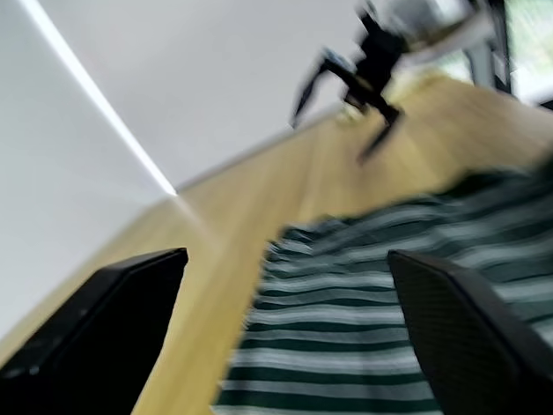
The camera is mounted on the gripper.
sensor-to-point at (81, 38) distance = 84.2cm
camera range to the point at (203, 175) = 97.6cm
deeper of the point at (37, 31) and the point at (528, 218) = The point at (37, 31)
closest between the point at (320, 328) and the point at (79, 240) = The point at (320, 328)
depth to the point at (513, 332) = 4.9cm
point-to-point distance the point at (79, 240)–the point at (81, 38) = 61.3cm
